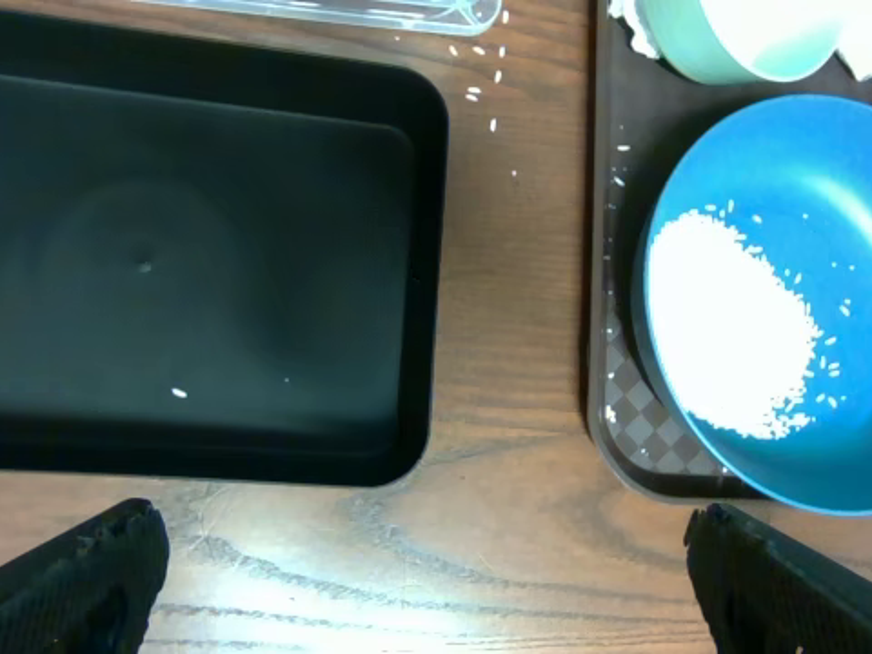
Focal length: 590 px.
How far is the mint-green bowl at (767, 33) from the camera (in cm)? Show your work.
Physical size ≈ 9.3 cm
Edges: (656, 42), (836, 42)
Size in the image = 836 - 656 = 180 px
Depth = focal length * physical size / size in the image = 590 * 9.3 / 180 = 30.5 cm
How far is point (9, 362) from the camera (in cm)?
25.6
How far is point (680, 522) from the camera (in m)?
0.303
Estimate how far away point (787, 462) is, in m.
0.302
